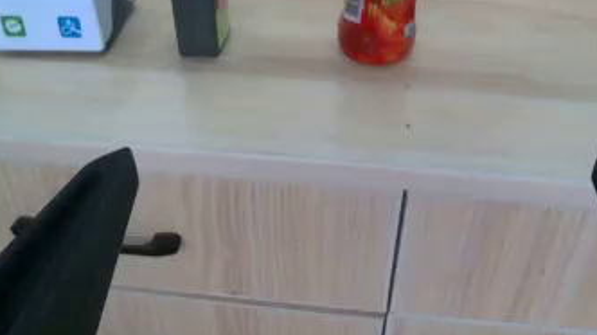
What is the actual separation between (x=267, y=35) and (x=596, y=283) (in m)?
0.347

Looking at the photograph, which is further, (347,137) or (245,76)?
(245,76)

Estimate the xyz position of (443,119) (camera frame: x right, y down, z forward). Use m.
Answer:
(0.109, -0.035, 0.434)

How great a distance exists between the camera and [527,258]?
43.1 centimetres

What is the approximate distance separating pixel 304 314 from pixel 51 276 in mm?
427

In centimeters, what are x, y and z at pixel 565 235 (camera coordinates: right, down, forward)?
(19.4, 4.9, 41.2)

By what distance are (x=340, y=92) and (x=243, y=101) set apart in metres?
0.076

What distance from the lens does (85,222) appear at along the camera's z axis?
3.88 inches

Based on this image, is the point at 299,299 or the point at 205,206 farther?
the point at 299,299

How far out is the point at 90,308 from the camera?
0.321 ft

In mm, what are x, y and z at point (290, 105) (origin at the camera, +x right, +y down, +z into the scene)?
(-5, -47, 447)

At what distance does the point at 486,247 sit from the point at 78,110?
31.8 centimetres

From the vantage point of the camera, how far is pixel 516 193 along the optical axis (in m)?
0.388

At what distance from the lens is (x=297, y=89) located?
46.2cm

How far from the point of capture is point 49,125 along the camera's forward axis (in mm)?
428

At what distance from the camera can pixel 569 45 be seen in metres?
0.520

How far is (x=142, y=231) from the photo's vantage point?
17.76 inches

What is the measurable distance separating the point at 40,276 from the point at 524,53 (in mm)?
496

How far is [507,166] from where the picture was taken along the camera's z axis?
0.391m

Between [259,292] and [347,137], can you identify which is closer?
[347,137]

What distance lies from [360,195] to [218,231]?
0.113 meters
